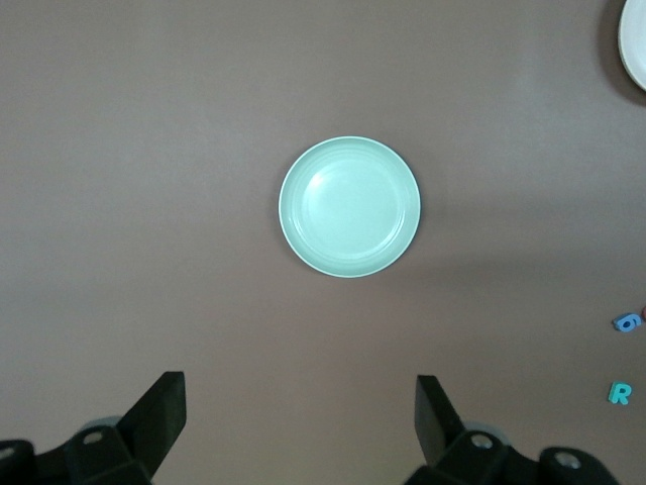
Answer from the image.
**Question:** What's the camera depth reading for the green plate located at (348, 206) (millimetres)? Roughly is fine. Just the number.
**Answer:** 573

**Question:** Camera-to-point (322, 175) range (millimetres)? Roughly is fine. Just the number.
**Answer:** 566

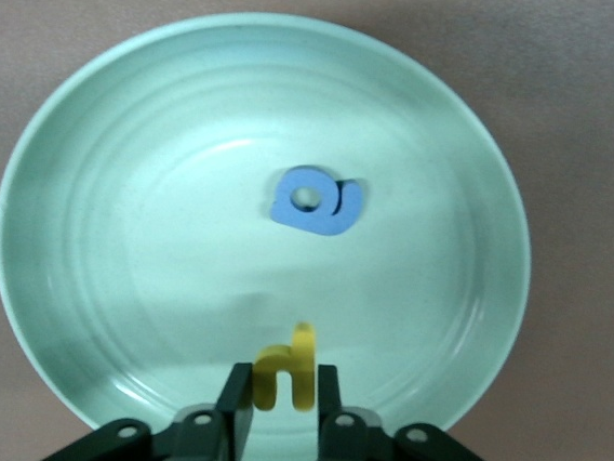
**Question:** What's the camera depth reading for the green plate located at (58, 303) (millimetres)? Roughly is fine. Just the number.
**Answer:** 172

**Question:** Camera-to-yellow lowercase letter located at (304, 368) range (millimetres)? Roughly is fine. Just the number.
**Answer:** 151

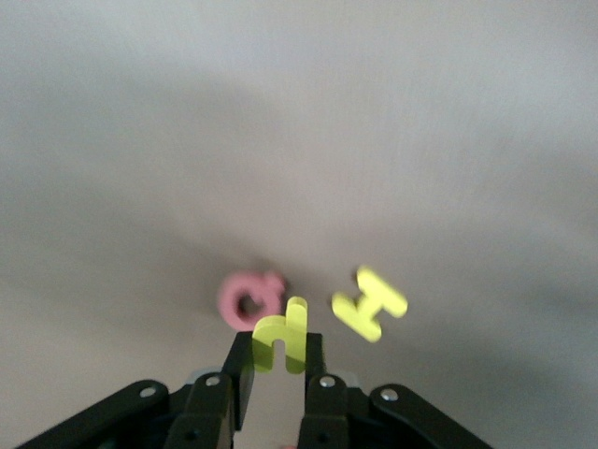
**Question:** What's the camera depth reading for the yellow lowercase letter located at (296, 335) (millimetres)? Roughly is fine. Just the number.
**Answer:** 152

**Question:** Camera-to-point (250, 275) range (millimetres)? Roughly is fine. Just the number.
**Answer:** 199

